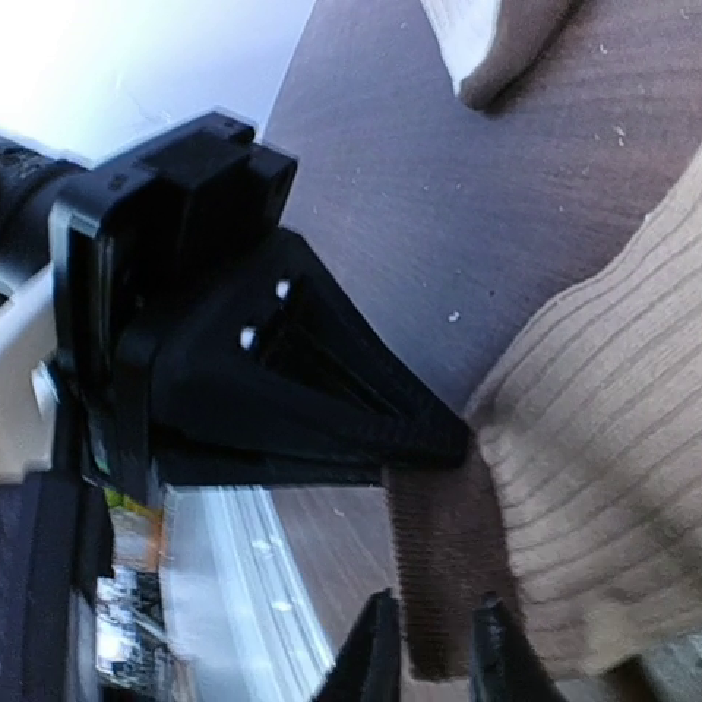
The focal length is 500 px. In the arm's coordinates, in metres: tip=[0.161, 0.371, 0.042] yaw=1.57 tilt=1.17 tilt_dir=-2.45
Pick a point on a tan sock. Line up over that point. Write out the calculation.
Tan sock: pixel (489, 40)
Spot straight below the gripper: (435, 613)
Offset right in the picture ~ 0.019 m
Offset up in the picture ~ 0.170 m
Picture right, in the arm's axes = (cos(yaw), sin(yaw)) = (cos(1.57), sin(1.57)) = (0.001, 1.000)
Picture up, in the arm's axes = (-sin(yaw), cos(yaw)) = (-1.000, 0.001)
Move = offset right * picture right + offset up * picture up = 0.019 * (0.001, 1.000) + 0.170 * (-1.000, 0.001) = (-0.170, 0.019) m
Target = tip + move = (0.161, 0.371) + (-0.170, 0.019) = (-0.009, 0.390) m
Length of the move = sqrt((-0.170)**2 + 0.019**2) = 0.171 m
Lined up already (within 0.02 m)? 0.171 >= 0.02, so no
